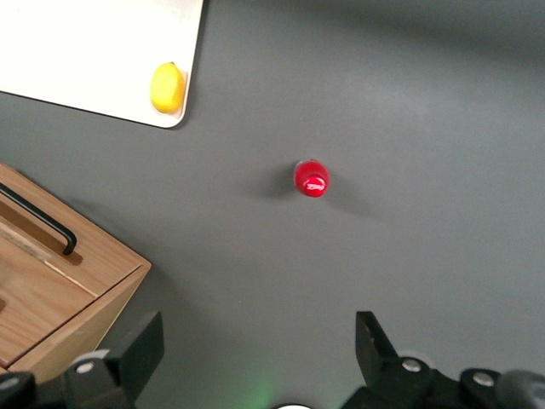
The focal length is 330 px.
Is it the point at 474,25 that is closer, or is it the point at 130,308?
the point at 474,25

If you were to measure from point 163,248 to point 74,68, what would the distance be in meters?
0.358

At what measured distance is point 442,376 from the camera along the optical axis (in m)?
0.100

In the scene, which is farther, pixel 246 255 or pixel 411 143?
pixel 246 255

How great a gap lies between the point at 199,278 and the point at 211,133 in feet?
0.918

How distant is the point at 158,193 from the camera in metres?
0.613

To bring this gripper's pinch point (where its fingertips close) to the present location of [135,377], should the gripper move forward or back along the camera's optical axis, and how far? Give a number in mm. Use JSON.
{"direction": "back", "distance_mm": 39}

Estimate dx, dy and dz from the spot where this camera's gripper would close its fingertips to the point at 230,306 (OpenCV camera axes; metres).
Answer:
(-0.082, 0.149, 0.498)

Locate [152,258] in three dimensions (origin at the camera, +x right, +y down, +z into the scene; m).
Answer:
(-0.242, 0.105, 0.639)

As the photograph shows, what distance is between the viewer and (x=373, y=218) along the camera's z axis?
0.610 meters

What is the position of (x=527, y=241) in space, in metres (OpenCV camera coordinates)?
(0.471, 0.069, 0.610)

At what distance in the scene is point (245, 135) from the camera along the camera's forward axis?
588 mm

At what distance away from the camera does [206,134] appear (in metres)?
0.589

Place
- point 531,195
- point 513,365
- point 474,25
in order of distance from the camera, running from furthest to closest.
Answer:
point 513,365
point 531,195
point 474,25

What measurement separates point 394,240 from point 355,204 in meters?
0.104

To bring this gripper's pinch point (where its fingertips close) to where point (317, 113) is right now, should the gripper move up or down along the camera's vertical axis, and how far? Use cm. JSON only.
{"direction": "up", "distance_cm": 21.3}

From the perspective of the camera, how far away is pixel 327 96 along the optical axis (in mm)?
571

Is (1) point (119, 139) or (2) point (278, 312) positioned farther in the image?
(2) point (278, 312)

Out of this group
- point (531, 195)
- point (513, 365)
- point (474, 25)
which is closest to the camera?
point (474, 25)

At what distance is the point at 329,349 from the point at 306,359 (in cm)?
5.0

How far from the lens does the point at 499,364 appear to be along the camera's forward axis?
0.661 meters

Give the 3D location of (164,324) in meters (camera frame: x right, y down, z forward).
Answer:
(-0.228, 0.243, 0.666)

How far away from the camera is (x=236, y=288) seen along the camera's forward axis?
25.42 inches

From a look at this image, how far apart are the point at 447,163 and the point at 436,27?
229 mm

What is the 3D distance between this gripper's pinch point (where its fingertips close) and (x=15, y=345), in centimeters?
34.1

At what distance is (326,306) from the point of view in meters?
0.647

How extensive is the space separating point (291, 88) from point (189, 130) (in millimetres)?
197
